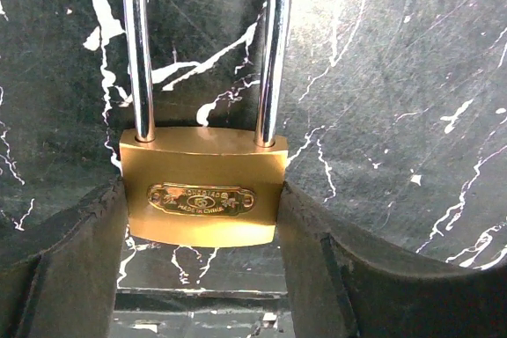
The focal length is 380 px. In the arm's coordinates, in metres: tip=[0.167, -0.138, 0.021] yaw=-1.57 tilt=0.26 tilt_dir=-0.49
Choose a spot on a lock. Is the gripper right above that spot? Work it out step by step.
Lock: pixel (202, 172)
Spot straight below the gripper: (201, 186)
Gap right in the image: about -0.001 m
Gap up in the image: about 0.017 m
Image right, in the arm's axes = (cos(yaw), sin(yaw)) = (cos(-1.57), sin(-1.57)) = (0.001, -1.000)
Image up, in the arm's axes = (-sin(yaw), cos(yaw)) = (1.000, 0.001)
Move = gap right * image right + gap up * image up = -0.001 * (0.001, -1.000) + 0.017 * (1.000, 0.001) = (0.017, 0.001) m
Target = tip + move = (0.167, -0.138) + (0.017, 0.001) = (0.184, -0.137) m
Distance to move = sqrt(0.017^2 + 0.001^2) = 0.017 m
Lined up (within 0.02 m)? 0.017 < 0.02, so yes
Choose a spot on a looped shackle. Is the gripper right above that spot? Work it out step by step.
Looped shackle: pixel (278, 3)
Spot straight below the gripper: (201, 186)
Gap right in the image: about 0.023 m
Gap up in the image: about 0.070 m
Image right, in the arm's axes = (cos(yaw), sin(yaw)) = (cos(-1.57), sin(-1.57)) = (0.001, -1.000)
Image up, in the arm's axes = (-sin(yaw), cos(yaw)) = (1.000, 0.001)
Move = gap right * image right + gap up * image up = 0.023 * (0.001, -1.000) + 0.070 * (1.000, 0.001) = (0.070, -0.023) m
Target = tip + move = (0.167, -0.138) + (0.070, -0.023) = (0.237, -0.161) m
Distance to move = sqrt(0.070^2 + (-0.023)^2) = 0.074 m
Lined up (within 0.02 m)? 0.074 >= 0.02, so no
